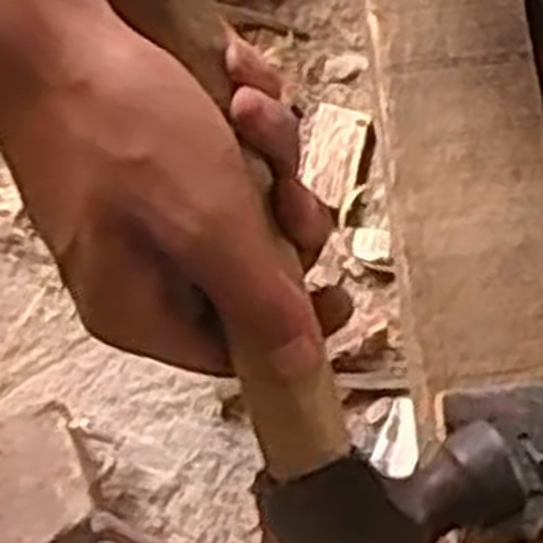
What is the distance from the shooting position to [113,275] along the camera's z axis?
0.313 m

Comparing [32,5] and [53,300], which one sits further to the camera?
[53,300]

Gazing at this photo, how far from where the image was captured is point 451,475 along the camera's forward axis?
37.4 centimetres

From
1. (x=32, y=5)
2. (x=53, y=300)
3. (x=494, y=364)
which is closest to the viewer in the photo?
(x=32, y=5)

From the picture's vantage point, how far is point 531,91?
17.59 inches

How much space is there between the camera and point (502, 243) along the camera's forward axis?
1.435 feet

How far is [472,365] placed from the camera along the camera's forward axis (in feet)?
1.412

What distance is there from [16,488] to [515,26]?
0.826 feet

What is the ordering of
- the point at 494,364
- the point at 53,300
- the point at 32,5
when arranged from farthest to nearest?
1. the point at 53,300
2. the point at 494,364
3. the point at 32,5

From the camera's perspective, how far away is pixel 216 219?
0.303m

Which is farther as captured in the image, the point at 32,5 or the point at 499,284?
the point at 499,284

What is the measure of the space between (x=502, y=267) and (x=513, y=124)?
0.056 m

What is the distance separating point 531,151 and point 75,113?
207mm

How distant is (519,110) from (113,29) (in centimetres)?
19.5

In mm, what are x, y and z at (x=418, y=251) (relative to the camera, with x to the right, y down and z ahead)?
(55, -7, 436)

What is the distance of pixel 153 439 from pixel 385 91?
0.530ft

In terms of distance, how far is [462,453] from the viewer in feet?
1.237

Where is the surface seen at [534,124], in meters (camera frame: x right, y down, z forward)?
(0.102, -0.056, 0.445)

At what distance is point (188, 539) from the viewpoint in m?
0.460

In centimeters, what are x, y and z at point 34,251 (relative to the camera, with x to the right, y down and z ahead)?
(-9.5, -0.9, 48.2)

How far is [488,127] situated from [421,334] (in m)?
0.083

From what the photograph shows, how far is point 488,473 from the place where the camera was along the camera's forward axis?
37.3 cm
